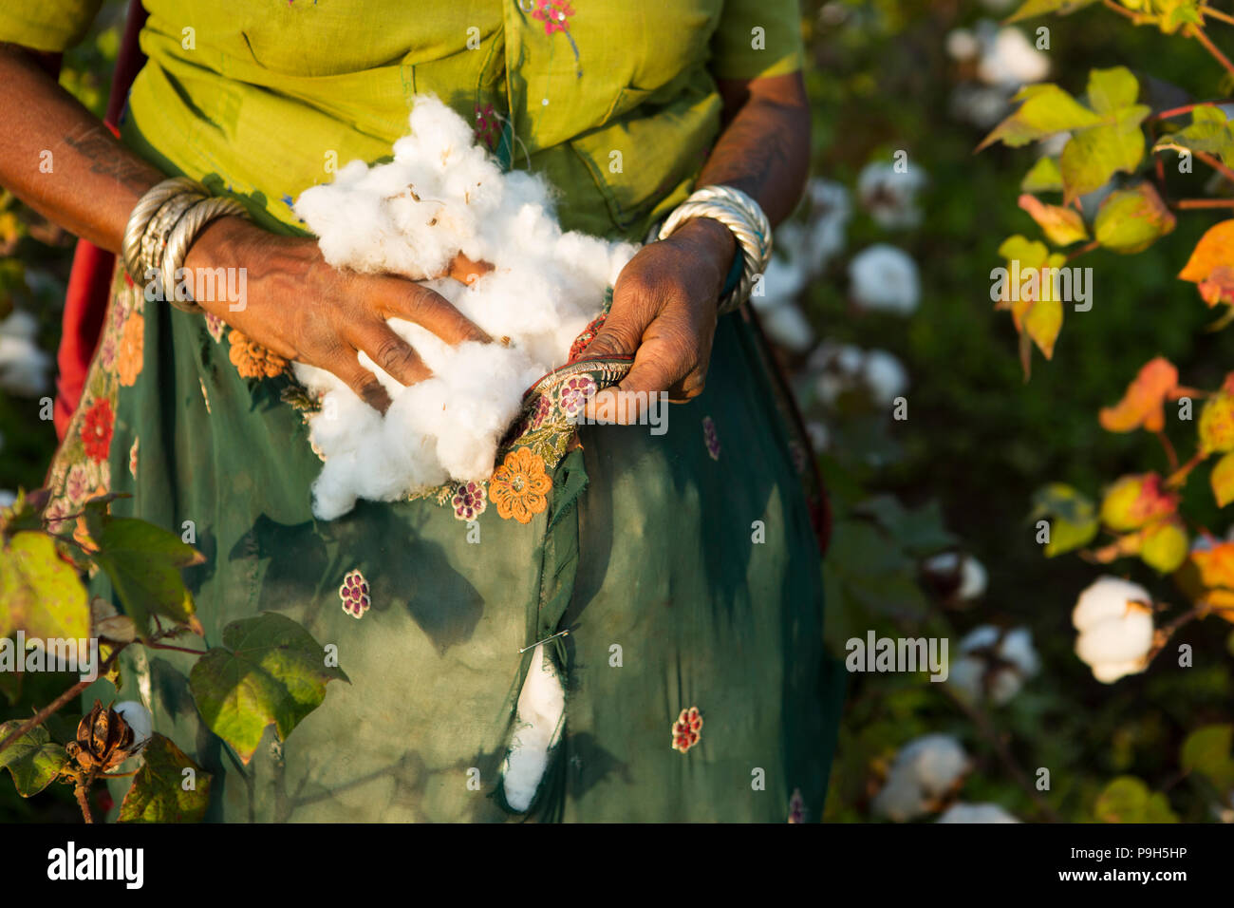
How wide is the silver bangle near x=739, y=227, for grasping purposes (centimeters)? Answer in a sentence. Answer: A grasp on the silver bangle near x=739, y=227 requires a jaw opening of about 6.1 cm.
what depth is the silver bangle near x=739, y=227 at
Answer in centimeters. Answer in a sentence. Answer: The camera sees the silver bangle near x=739, y=227 at a depth of 91.7 cm.
